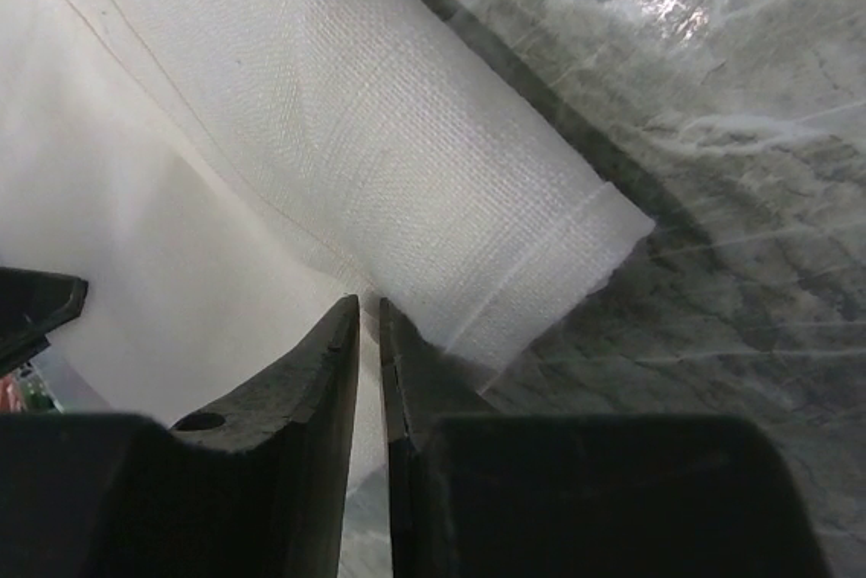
What's the distance between the gripper's fingertips and the cloth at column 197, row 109?
Answer:
around 6.8 cm
